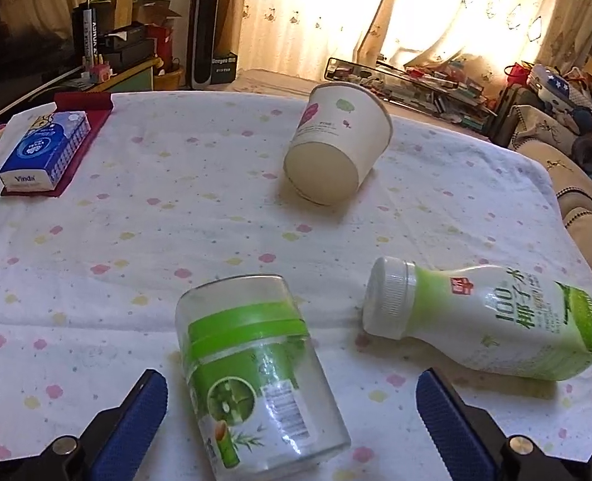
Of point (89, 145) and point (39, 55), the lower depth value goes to point (89, 145).
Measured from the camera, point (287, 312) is 4.7in away.
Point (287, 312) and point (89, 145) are 9.9in apart.
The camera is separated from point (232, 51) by 91.5in.
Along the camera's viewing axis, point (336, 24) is 88.1in out.
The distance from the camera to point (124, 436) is 2.8in.
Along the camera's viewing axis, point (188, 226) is 8.3in out.
